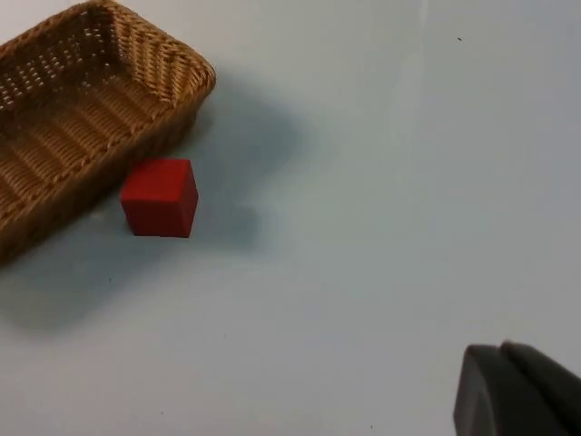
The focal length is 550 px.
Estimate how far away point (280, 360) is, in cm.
41.5
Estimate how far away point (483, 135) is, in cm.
55.8
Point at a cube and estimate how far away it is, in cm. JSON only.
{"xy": [161, 196], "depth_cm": 45.2}
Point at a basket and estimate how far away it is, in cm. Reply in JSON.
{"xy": [83, 82], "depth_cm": 61.0}
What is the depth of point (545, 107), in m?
0.581
